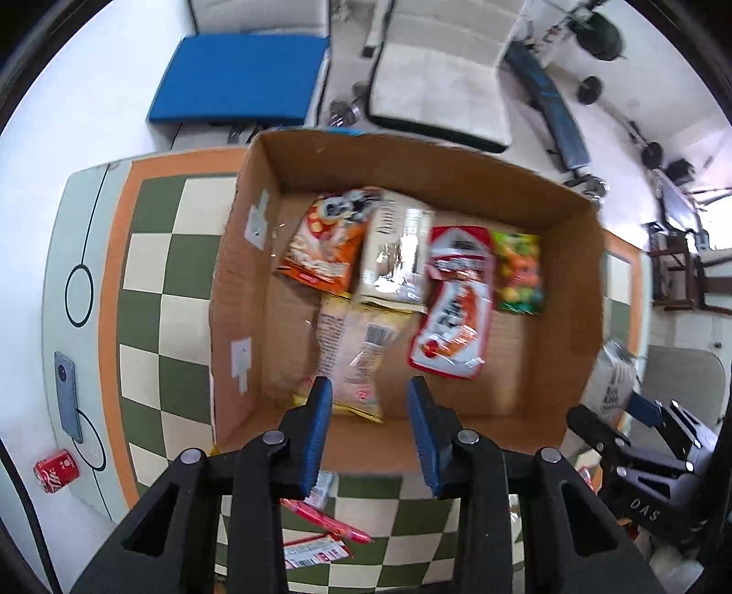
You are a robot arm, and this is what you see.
The true width of the orange pack is 6.1 centimetres.
The distance separating the checkered desk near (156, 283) and the orange pack near (320, 242) is roughly 21.4 centimetres.
The camera sees the orange pack at a depth of 23.9 centimetres.
